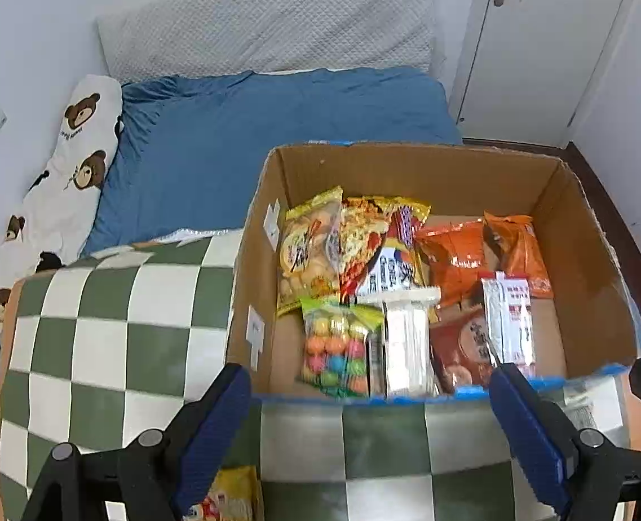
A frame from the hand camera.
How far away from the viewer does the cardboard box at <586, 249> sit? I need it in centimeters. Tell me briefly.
It's about 27.8 centimeters away.
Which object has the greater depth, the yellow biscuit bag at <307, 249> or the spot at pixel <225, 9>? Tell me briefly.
The spot at pixel <225, 9>.
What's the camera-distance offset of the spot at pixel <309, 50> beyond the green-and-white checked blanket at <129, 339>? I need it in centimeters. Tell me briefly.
Depth difference is 95.3 centimeters.
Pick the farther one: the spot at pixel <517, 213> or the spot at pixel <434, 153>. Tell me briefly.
The spot at pixel <517, 213> is deeper.
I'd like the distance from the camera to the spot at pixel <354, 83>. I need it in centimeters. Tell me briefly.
Around 123.4 centimeters.
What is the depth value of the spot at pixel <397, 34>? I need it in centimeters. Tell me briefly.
It's roughly 121.7 centimeters from the lens.
